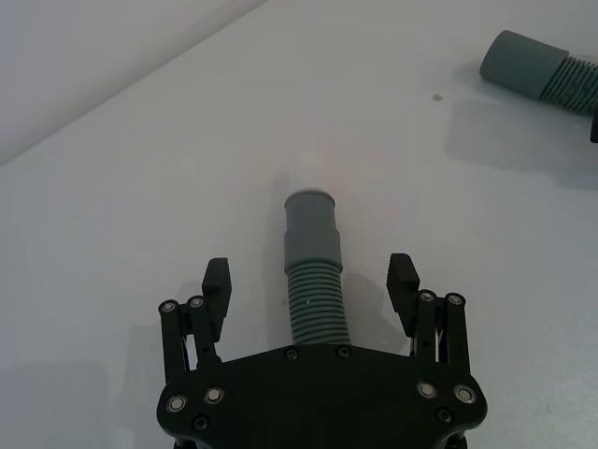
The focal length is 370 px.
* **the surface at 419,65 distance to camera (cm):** 24.3
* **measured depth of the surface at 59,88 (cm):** 22.5
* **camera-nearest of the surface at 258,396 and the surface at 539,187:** surface at 258,396
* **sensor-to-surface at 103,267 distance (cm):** 16.9
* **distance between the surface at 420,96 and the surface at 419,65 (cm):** 3.1
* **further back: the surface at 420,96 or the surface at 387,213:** surface at 420,96
